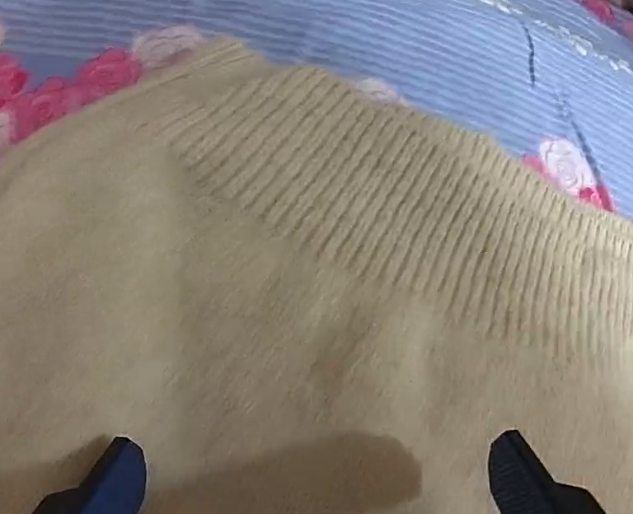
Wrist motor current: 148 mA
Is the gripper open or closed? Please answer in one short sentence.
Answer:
The gripper is open.
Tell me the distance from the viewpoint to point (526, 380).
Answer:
around 6.2 inches
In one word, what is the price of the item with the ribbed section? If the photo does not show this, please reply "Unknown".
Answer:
Unknown
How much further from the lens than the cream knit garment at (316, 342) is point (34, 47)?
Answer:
around 1.5 inches
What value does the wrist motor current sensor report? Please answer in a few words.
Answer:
148 mA
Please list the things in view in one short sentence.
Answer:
A beige knit garment, a blue striped fabric with pink and white flowers, and two dark gripper tips are in view.
